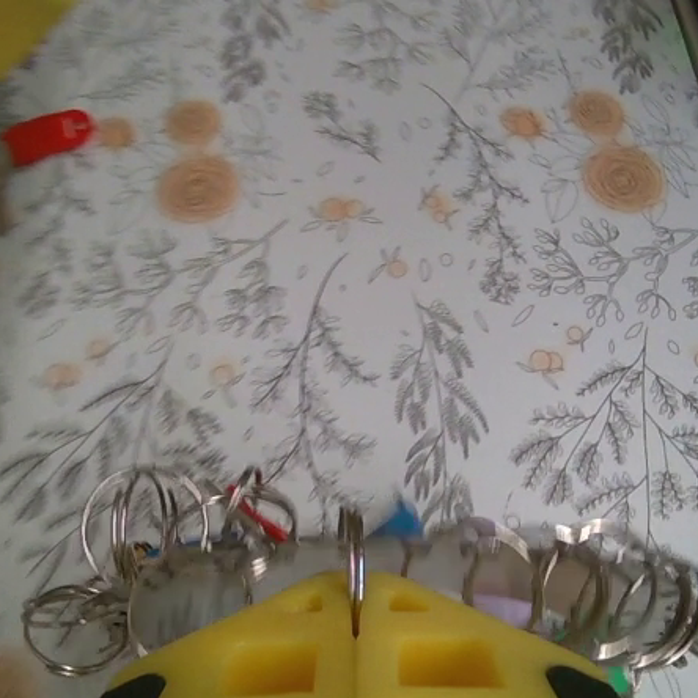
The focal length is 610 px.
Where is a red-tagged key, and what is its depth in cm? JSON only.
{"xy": [49, 134], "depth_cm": 29.2}
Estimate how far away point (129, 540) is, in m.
0.230
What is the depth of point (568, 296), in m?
0.267
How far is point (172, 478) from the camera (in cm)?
23.7
